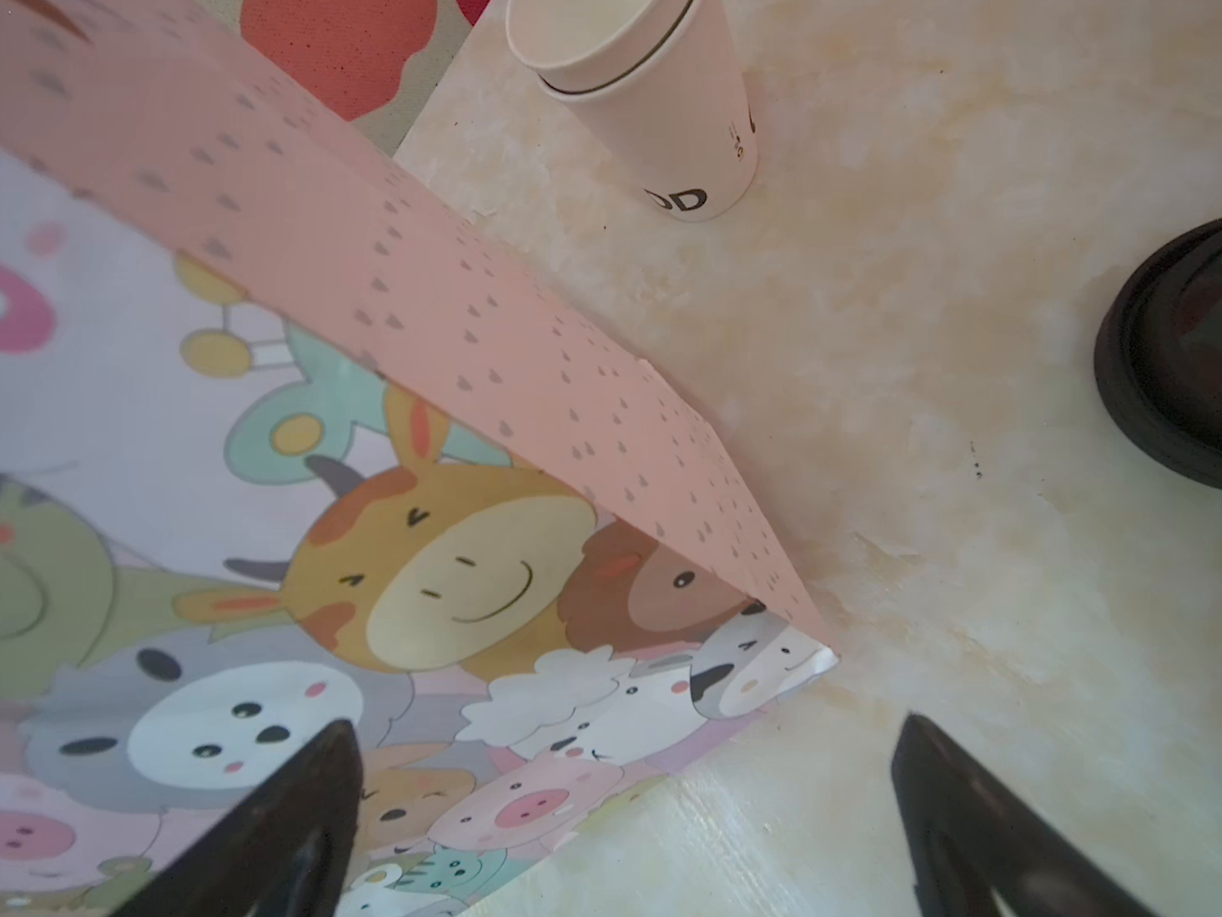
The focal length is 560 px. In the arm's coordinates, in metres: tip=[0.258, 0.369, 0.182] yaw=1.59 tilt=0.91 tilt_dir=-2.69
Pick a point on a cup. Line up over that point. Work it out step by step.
Cup: at (608, 74)
Where the gripper would land: (818, 691)
Gap right in the image ≈ -0.032 m
Gap up in the image ≈ 0.210 m
Image right, in the arm's axes = (cos(yaw), sin(yaw)) = (cos(1.59), sin(1.59)) = (-0.019, 1.000)
Image up, in the arm's axes = (-sin(yaw), cos(yaw)) = (-1.000, -0.019)
Move = gap right × image right + gap up × image up = -0.032 × (-0.019, 1.000) + 0.210 × (-1.000, -0.019) = (-0.209, -0.036) m
Target = tip + move = (0.258, 0.369) + (-0.209, -0.036) = (0.049, 0.333) m
Distance to move = √((-0.209)² + (-0.036)²) = 0.212 m
Already lined up (within 0.02 m)? 0.212 ≥ 0.02, so no
